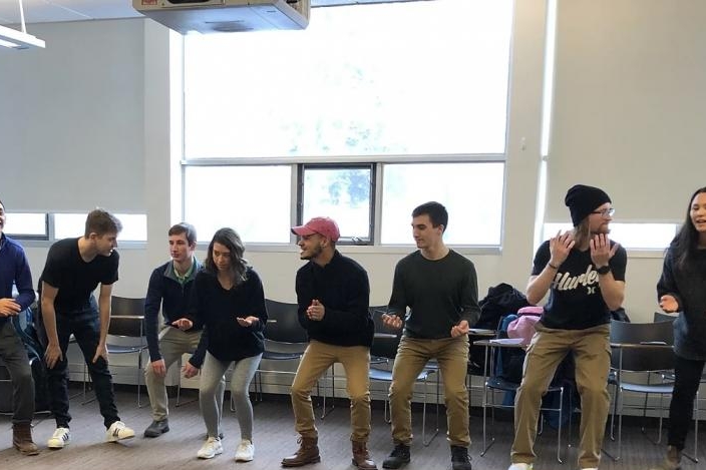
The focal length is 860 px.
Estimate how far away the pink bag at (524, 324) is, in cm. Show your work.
Edge pixels: (542, 307), (521, 345)
Physical span: about 27.6 cm
Span in pixels = sqrt((542 - 521)^2 + (345 - 307)^2) = 43 px
Distance = focal length * physical span / span in pixels = 860 * 27.6 / 43 = 552.0 cm
